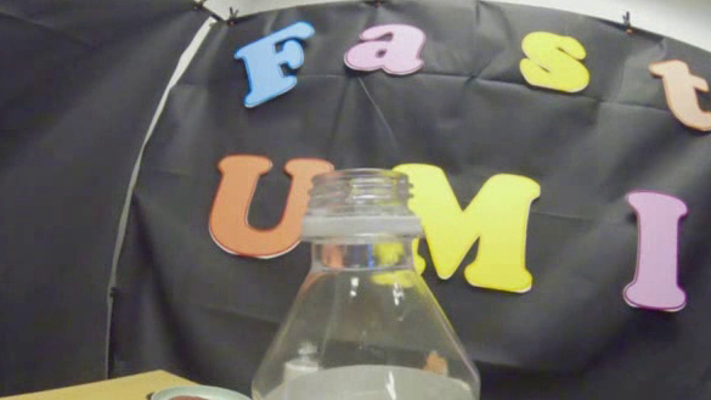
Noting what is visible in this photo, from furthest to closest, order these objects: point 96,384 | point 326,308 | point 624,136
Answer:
point 624,136
point 96,384
point 326,308

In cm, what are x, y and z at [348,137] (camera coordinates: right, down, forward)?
(-1.9, -17.9, 96.5)

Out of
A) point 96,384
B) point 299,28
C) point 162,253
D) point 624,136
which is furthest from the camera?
point 299,28

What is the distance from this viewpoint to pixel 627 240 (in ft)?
2.208

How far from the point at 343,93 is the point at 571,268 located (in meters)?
0.744

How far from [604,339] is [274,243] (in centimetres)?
76.3

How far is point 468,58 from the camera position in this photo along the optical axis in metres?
0.973

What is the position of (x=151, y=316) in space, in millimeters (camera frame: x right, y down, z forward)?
(-561, 324, 915)

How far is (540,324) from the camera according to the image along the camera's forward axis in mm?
667

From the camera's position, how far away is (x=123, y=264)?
98.6 cm

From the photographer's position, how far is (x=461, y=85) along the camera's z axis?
3.092ft

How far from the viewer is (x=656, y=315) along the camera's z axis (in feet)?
1.943

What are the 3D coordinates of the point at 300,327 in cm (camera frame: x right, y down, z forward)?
(-1.5, 3.7, 9.6)

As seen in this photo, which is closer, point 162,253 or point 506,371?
point 506,371

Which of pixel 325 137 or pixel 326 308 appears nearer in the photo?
pixel 326 308

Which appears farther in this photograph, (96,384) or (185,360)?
(185,360)

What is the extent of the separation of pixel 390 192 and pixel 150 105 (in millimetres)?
1292

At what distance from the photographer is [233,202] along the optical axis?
974mm

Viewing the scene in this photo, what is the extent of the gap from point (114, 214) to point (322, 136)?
25.79 inches

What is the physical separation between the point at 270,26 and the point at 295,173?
2.443 feet

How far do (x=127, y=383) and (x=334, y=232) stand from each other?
2.769 feet

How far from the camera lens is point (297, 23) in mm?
1222

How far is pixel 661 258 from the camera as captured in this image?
63.0 centimetres
